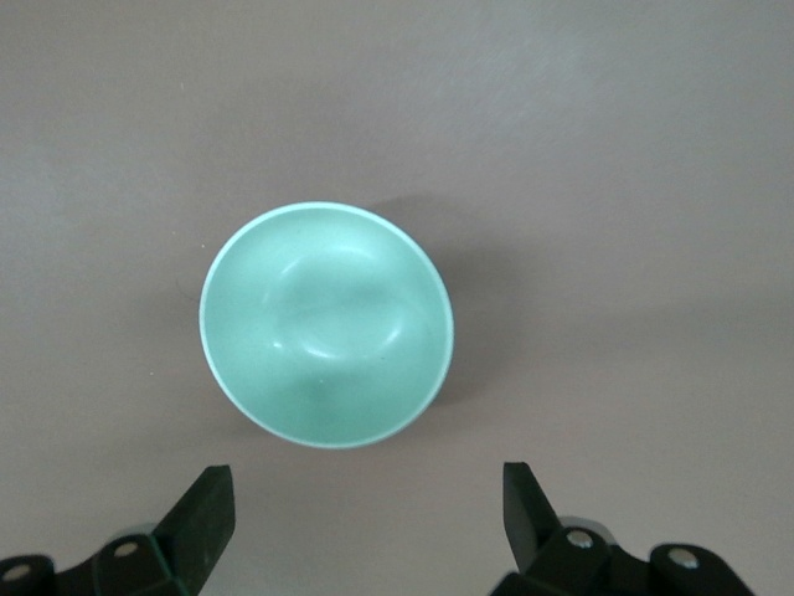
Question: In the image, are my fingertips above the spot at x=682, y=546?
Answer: Yes

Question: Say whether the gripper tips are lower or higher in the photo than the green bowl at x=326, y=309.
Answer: Lower

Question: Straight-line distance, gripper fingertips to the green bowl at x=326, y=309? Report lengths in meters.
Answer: About 0.138m

